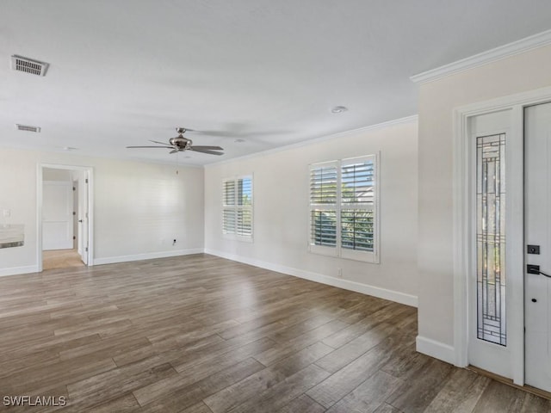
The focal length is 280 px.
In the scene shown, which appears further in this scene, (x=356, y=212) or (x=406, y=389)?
(x=356, y=212)

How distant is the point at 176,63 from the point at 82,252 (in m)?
6.51

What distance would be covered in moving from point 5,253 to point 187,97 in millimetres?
5427

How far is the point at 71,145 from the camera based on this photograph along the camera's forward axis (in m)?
5.43

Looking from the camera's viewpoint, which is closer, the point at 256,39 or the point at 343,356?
the point at 256,39

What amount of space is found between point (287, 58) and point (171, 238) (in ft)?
21.5

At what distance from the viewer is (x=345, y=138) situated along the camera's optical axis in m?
4.64

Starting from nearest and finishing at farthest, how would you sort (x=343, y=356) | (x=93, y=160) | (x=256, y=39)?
(x=256, y=39) < (x=343, y=356) < (x=93, y=160)

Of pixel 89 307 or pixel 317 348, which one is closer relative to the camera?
pixel 317 348

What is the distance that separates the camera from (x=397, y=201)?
4.02 m

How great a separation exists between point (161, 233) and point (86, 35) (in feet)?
20.3

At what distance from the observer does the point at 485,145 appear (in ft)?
7.68

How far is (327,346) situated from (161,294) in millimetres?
2803

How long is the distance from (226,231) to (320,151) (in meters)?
3.55

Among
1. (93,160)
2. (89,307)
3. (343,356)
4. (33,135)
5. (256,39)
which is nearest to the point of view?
(256,39)

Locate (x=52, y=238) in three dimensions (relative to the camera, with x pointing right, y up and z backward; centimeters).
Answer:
(-696, -101, -887)

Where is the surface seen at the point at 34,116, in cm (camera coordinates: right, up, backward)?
(-312, 117, -367)

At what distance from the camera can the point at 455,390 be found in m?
2.11

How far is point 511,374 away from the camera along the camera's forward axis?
219 cm

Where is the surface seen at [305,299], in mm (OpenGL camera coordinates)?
(432, -1357, -4117)

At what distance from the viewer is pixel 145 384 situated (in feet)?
7.14

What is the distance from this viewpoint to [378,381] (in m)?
2.21

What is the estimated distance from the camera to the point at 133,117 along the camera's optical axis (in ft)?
12.2
